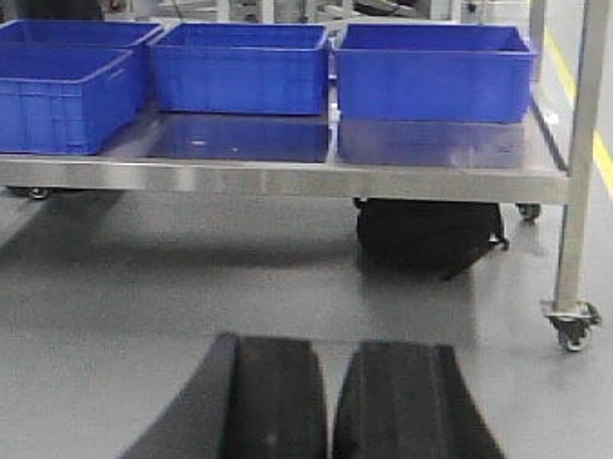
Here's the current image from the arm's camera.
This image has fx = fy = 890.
The range from the camera to the blue ribbed crate at pixel (213, 68) is 2.05 m.
Physically, the blue ribbed crate at pixel (213, 68) is about 0.40 m in length.
